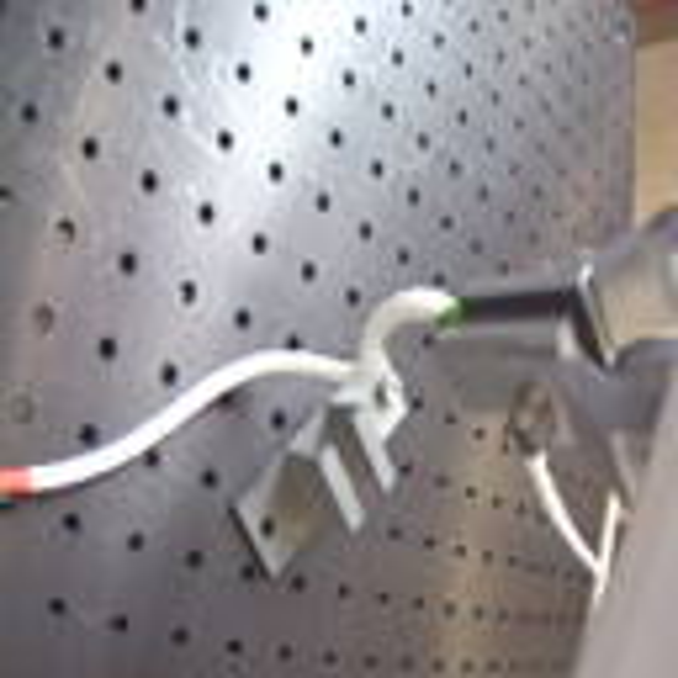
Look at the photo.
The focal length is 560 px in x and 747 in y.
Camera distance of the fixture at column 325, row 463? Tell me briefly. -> Close to 204 mm.
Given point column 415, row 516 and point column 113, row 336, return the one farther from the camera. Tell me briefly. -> Point column 415, row 516 is more distant.
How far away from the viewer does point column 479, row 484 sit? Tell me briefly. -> The camera is 295 mm from point column 479, row 484.
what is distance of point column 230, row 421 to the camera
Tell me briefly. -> Roughly 211 mm.
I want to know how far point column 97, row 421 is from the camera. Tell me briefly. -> That's 181 mm.
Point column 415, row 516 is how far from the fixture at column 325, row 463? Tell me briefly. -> Around 82 mm, point to point.
